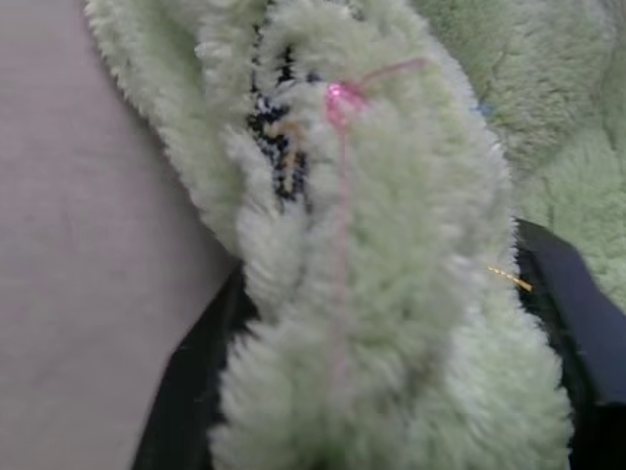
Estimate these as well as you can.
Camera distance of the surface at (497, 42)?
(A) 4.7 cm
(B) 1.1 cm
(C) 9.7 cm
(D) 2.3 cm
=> (C) 9.7 cm
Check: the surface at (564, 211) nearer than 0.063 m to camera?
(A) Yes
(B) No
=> (B) No
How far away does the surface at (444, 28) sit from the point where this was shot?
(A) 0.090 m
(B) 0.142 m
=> (A) 0.090 m
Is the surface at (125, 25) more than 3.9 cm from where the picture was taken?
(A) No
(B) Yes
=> (B) Yes
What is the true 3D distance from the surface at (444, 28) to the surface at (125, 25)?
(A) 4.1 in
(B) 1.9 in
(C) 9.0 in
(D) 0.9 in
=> (B) 1.9 in
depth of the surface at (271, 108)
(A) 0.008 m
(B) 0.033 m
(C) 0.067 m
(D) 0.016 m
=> (C) 0.067 m
